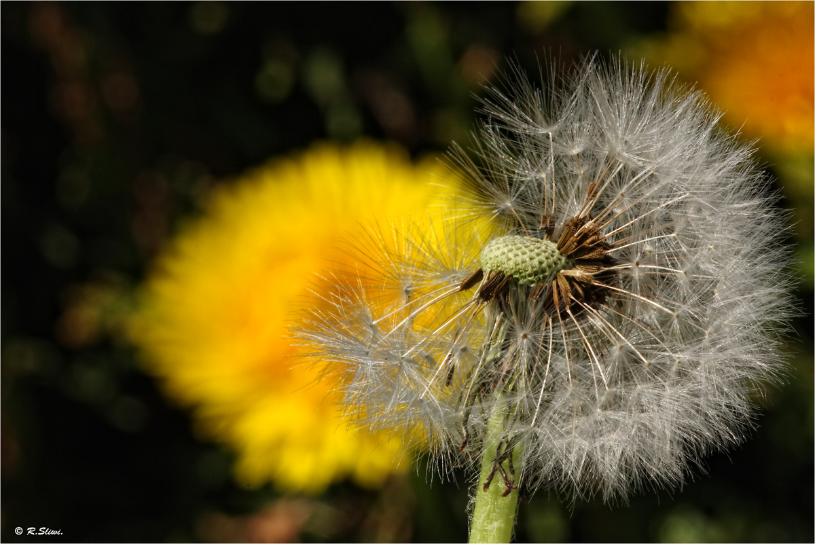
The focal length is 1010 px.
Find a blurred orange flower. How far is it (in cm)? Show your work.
Pixel: (257, 299)
Endpoints: (238, 477), (314, 147)
Size in pixels = sqrt((314 - 238)^2 + (477 - 147)^2) = 339 px
Actual size: about 4.7 cm
Distance = focal length * actual size / size in pixels = 1010 * 4.7 / 339 = 14.0 cm
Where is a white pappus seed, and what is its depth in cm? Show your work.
Pixel: (572, 291)
Endpoints: (348, 413), (767, 189)
Size in pixels = sqrt((767 - 348)^2 + (413 - 189)^2) = 475 px
Actual size: about 4.3 cm
Distance = focal length * actual size / size in pixels = 1010 * 4.3 / 475 = 9.1 cm
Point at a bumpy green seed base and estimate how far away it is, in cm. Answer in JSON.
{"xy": [524, 259], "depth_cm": 8.2}
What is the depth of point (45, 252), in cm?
16.3
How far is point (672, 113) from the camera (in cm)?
9.4
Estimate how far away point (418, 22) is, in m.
0.151
